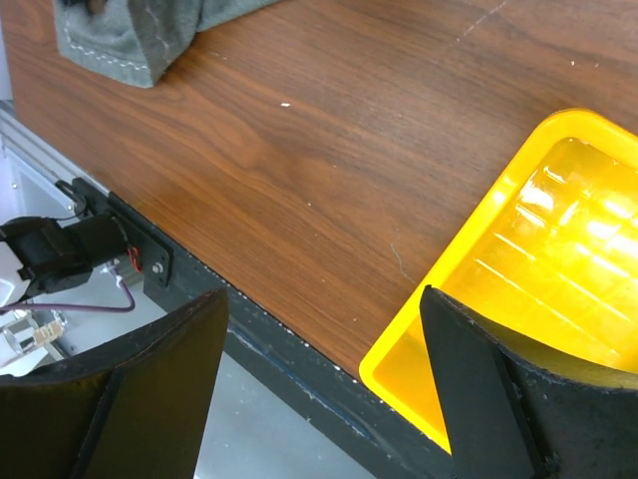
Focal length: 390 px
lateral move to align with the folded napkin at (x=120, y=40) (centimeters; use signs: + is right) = -21
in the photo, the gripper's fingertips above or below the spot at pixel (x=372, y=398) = above
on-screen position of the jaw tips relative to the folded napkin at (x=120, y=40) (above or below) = below
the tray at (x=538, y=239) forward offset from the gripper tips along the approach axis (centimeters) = 9
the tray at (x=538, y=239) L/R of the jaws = right
